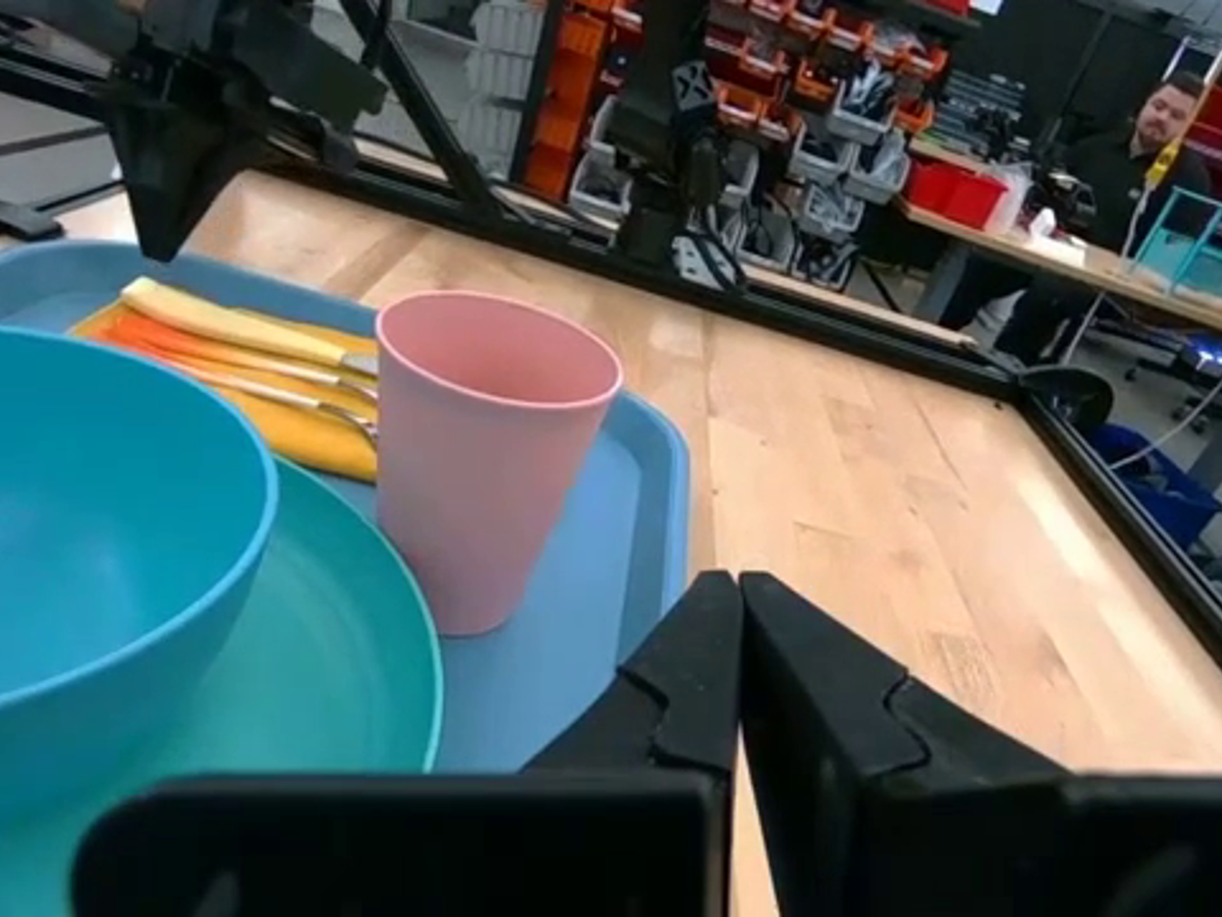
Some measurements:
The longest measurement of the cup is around 12.2 centimetres.
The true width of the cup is 6.9 centimetres.
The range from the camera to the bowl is 25.9 centimetres.
